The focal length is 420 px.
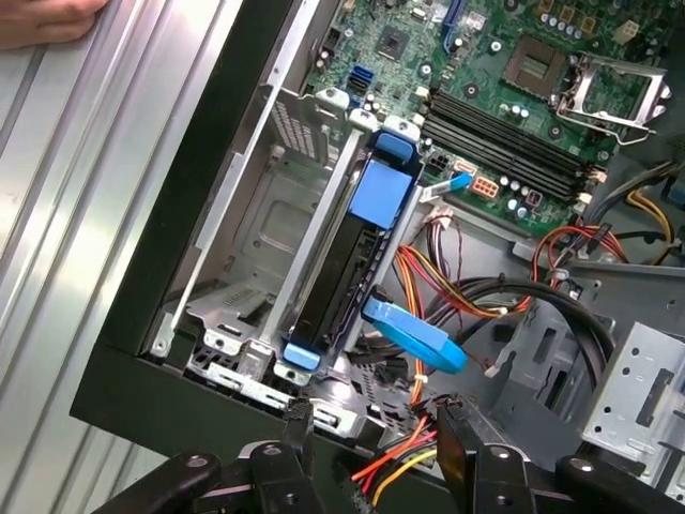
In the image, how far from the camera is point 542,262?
1.145ft

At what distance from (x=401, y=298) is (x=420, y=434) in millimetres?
171

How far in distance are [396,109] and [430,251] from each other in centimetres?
11.5

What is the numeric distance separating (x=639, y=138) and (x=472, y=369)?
0.224 metres

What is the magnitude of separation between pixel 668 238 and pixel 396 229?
0.733 ft

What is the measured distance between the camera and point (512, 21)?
33.6 centimetres

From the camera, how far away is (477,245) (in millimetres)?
353

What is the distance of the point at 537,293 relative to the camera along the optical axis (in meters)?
0.285

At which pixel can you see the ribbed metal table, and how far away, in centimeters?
(86,214), 34.8 centimeters

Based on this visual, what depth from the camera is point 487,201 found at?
0.342 meters

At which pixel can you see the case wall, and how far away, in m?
[161, 396], 0.182 m

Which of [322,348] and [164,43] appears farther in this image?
[164,43]

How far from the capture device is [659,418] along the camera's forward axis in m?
0.200

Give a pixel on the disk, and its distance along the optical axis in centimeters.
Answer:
(343, 273), 20.2 centimeters

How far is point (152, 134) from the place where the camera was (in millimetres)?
348

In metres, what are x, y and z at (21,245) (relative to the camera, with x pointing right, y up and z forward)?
(-0.266, 0.014, 0.347)

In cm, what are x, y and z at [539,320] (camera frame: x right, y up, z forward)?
(14.2, -4.2, 30.3)

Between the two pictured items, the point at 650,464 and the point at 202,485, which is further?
the point at 650,464

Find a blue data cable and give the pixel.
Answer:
(412, 335)

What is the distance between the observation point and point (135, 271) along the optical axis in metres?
0.177

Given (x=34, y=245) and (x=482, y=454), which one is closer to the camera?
(x=482, y=454)
